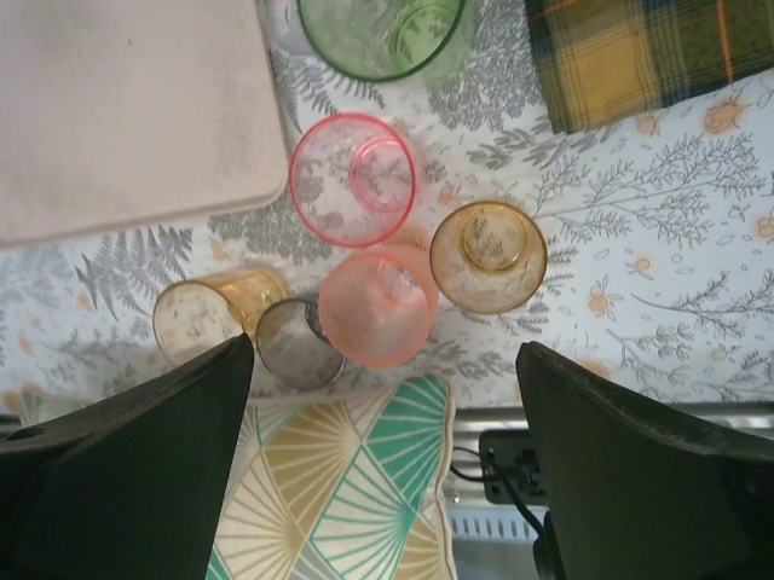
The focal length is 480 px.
how much further does the gripper need to advance to be level with the plaid cloth at (613, 59)
Roughly is fine.
22 cm
Relative to the gripper, how far over to the left or right is the plaid cloth at (613, 59)? Roughly is fine.
right by 14 cm
